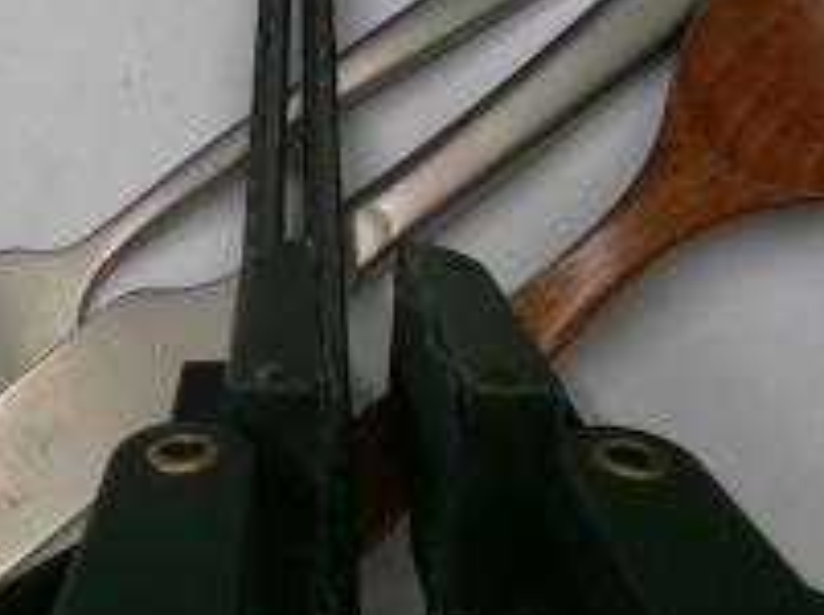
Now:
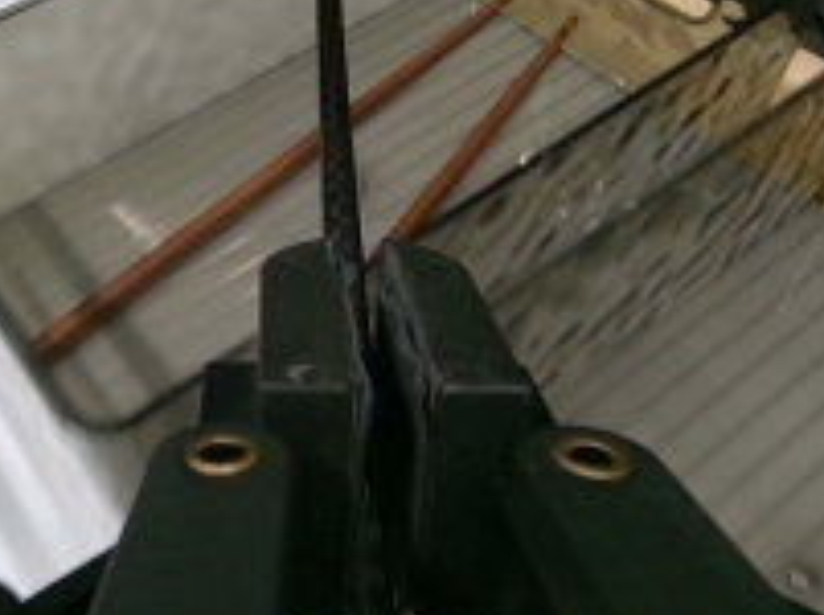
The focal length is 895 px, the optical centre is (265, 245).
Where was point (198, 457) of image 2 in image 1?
on the gripper
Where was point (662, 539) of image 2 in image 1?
on the gripper
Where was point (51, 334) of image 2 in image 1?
out of view
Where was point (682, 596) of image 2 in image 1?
on the gripper
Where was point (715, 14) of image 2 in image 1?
out of view
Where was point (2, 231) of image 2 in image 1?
out of view
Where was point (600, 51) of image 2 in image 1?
out of view
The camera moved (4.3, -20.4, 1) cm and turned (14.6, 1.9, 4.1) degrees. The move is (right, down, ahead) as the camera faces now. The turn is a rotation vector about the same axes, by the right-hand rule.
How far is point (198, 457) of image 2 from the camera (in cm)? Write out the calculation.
Match in image 1: it moves with the camera, so can't triangulate
Depth ~ 6.8 cm
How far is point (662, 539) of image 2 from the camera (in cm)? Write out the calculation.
Match in image 1: it moves with the camera, so can't triangulate
Depth ~ 5.8 cm
